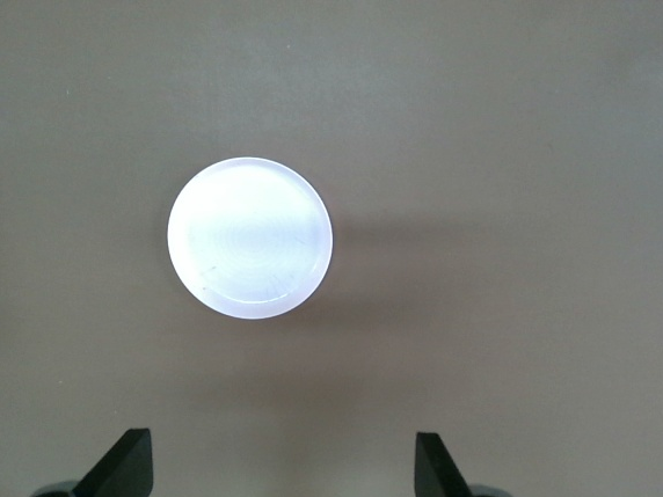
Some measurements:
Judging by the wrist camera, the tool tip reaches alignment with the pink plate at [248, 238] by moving up.
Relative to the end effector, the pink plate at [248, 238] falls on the left.
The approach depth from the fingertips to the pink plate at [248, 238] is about 0.368 m.
